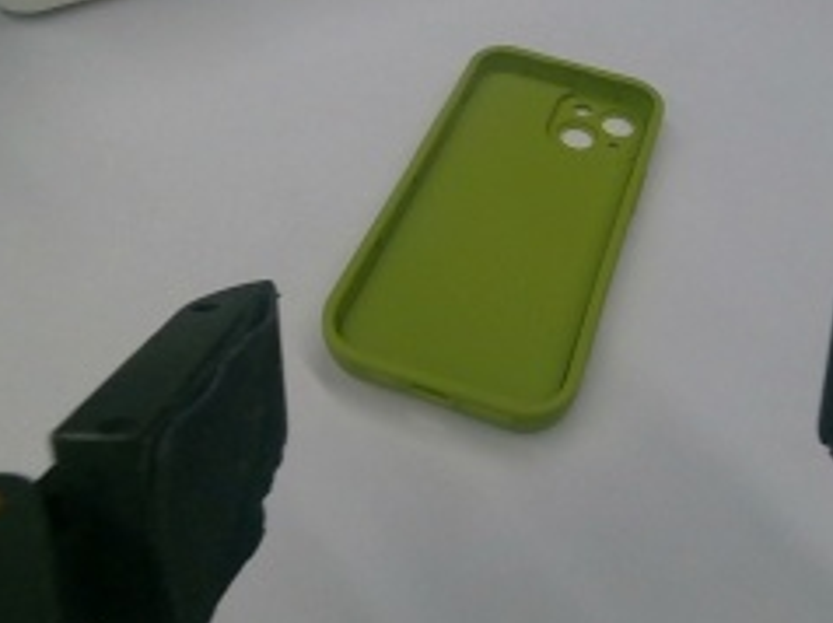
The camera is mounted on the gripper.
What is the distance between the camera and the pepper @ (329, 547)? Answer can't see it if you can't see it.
can't see it
